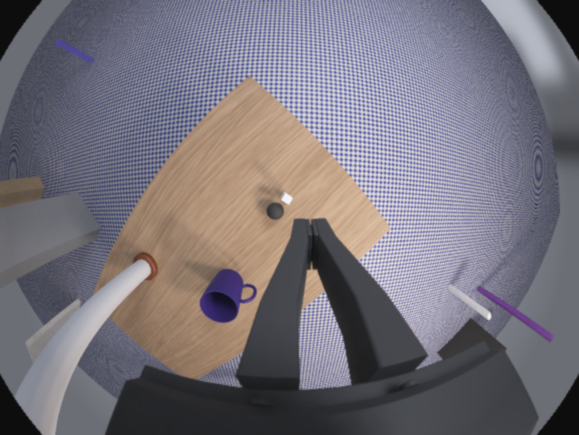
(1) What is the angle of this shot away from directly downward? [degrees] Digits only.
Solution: 12
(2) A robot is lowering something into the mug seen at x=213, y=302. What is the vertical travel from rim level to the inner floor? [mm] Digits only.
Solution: 121
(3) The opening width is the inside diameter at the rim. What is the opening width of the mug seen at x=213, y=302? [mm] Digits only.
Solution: 90
